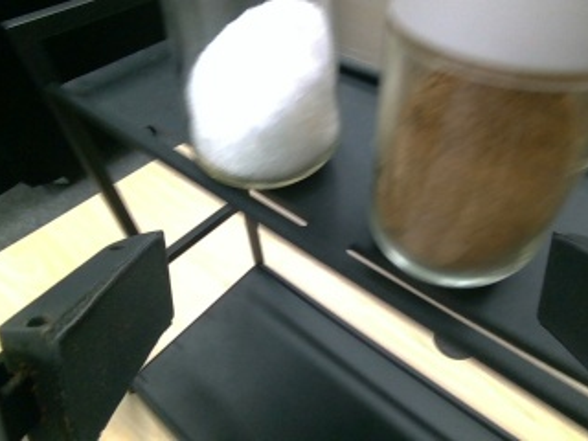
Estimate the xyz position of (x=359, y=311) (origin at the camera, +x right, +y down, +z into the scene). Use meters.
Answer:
(0.077, 0.107, 0.464)

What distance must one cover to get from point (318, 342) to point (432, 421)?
135 mm

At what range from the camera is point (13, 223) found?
4.098 ft

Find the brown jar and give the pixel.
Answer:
(489, 157)

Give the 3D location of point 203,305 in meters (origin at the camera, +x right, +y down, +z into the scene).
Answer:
(-0.107, 0.102, 0.482)

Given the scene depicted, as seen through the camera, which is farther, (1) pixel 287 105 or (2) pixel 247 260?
(2) pixel 247 260

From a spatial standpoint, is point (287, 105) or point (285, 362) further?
point (285, 362)

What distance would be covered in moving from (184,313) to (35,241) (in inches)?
10.14

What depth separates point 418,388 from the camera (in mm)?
396

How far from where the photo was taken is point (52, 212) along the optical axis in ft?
4.19

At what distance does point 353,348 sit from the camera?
427mm

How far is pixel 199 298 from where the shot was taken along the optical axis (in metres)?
0.49

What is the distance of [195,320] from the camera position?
1.511ft

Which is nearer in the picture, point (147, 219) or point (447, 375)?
point (447, 375)

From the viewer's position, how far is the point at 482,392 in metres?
0.39

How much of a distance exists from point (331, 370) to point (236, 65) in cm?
33.4

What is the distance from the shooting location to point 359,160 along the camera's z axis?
8.21 inches

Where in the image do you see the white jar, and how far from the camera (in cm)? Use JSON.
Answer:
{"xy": [265, 90], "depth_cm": 16.6}

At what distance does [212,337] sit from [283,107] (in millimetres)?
339
